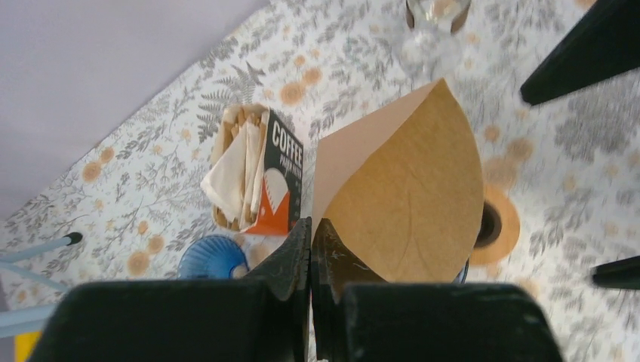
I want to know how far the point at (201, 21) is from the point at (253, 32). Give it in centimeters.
8.6 cm
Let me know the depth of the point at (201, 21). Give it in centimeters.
53.2 cm
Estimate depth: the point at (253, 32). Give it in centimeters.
56.0 cm
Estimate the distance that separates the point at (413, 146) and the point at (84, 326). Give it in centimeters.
10.1 cm
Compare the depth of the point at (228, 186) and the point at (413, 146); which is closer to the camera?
The point at (413, 146)
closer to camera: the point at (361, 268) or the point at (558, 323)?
The point at (361, 268)
